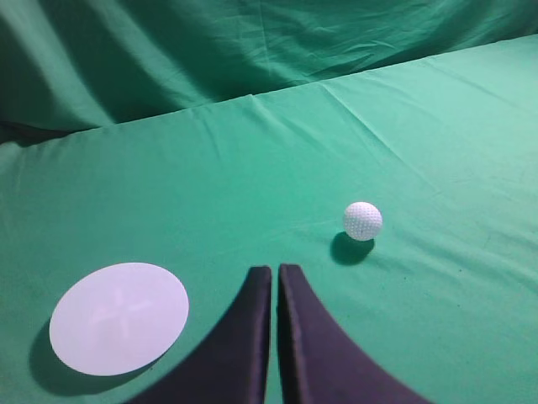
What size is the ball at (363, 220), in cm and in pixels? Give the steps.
True size ≈ 3.9 cm
Endpoints: (363, 202), (363, 241)
Size in pixels = 241 − 202 = 39 px
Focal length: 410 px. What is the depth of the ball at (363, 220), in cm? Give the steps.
Depth = focal length × true size ÷ size in pixels = 410 × 3.9 ÷ 39 = 41.0 cm
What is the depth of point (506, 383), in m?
0.308
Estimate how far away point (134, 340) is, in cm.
35.8
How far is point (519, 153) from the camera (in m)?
0.533
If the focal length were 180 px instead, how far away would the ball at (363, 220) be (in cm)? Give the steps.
Depth = focal length × true size ÷ size in pixels = 180 × 3.9 ÷ 39 = 18.0 cm
